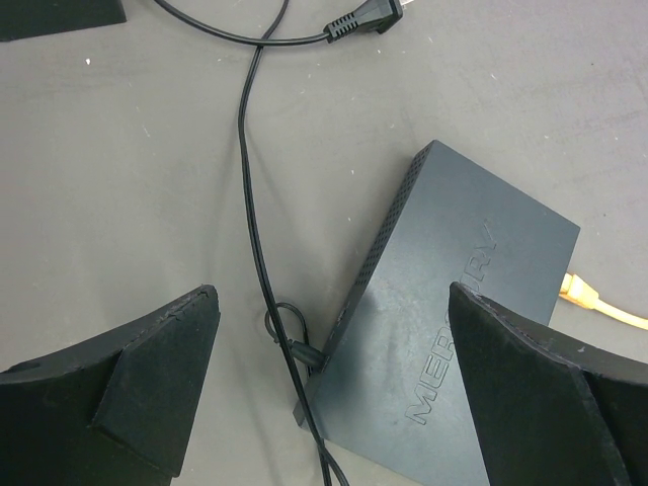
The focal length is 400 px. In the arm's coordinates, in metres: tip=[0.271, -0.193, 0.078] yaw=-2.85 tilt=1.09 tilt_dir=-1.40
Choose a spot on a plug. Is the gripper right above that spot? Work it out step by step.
Plug: pixel (377, 15)
Going straight down, the gripper lands at: (308, 304)
Gap right in the picture ≈ 0.032 m
Gap up in the picture ≈ 0.156 m
Picture right, in the arm's axes = (cos(yaw), sin(yaw)) = (cos(-2.85), sin(-2.85)) = (-0.958, -0.287)
Picture up, in the arm's axes = (-sin(yaw), cos(yaw)) = (0.287, -0.958)
Move = gap right × picture right + gap up × picture up = 0.032 × (-0.958, -0.287) + 0.156 × (0.287, -0.958) = (0.014, -0.159) m
Goal = tip + move = (0.271, -0.193) + (0.014, -0.159) = (0.285, -0.352) m
Distance to move = √(0.014² + (-0.159)²) = 0.160 m
Lined up (within 0.02 m)? 0.160 ≥ 0.02, so no
